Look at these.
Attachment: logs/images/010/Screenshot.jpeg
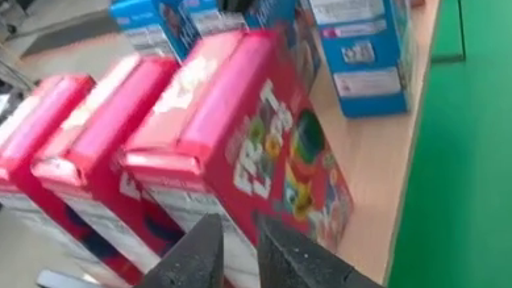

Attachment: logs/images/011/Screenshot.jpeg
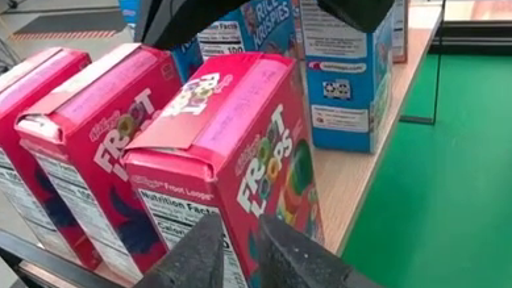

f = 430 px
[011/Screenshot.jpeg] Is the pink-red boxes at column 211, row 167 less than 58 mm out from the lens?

no

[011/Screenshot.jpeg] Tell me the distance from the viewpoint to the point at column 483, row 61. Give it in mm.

around 615 mm

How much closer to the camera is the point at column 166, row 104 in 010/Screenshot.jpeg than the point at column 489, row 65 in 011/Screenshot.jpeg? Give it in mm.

446 mm

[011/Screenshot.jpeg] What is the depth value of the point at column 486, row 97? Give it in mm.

around 556 mm

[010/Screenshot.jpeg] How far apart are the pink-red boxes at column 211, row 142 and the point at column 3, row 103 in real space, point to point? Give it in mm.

around 3324 mm

